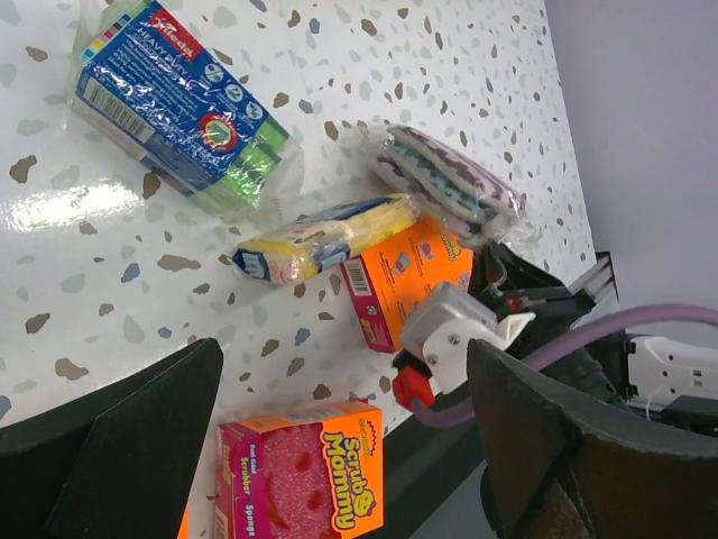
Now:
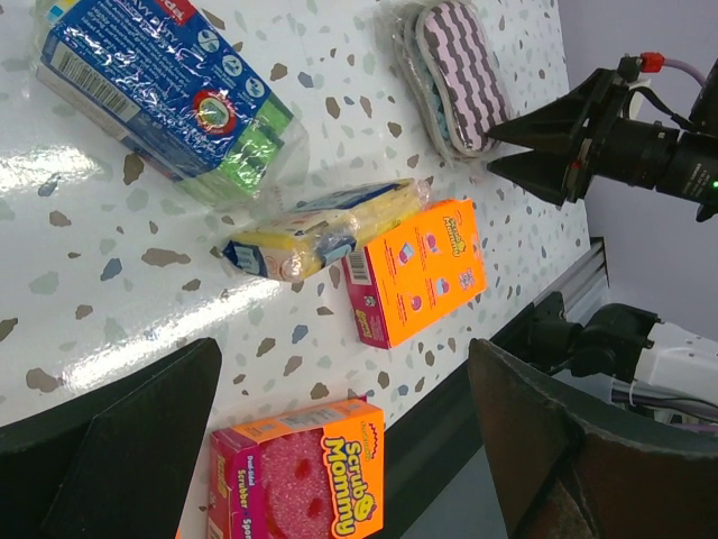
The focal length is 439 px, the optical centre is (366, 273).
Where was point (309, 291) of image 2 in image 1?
[310, 297]
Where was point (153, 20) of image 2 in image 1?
[167, 58]
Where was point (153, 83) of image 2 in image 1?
[166, 109]
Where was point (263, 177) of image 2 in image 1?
[262, 188]
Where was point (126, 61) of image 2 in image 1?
[144, 91]
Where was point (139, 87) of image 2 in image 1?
[154, 112]
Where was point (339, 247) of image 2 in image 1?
[334, 254]
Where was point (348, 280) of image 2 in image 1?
[350, 290]
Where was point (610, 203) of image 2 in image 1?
[614, 218]
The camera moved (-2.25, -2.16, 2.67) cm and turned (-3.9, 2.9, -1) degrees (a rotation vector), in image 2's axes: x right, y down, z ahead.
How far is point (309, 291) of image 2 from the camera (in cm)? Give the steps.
Match in image 1: (310, 297)
Lens distortion: small
Corrected for the turn = (310, 297) rotated by (3.9, -2.9, 1) degrees = (287, 266)
Shift in y = 266 - 291 = -25 px
Pixels from centre = 266 - 273 = -7 px
Depth = (focal length * move down - pixels from centre * move ahead) / shift = (439 * (-2.16) - (-7) * 2.67) / (-25) = (-948.24 - (-18.69)) / (-25) = -929.55 / (-25) = 37.2 cm
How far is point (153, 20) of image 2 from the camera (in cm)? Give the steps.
Match in image 1: (167, 58)
Lens distortion: small
Corrected for the turn = (167, 58) rotated by (3.9, -2.9, 1) degrees = (136, 10)
Shift in x = 136 - 153 = -17 px
Pixels from centre = 136 - 366 = -230 px
Depth = (focal length * move right - pixels from centre * move ahead) / shift = (439 * (-2.25) - (-230) * 2.67) / (-17) = (-987.75 - (-614.1)) / (-17) = -373.65 / (-17) = 22.0 cm
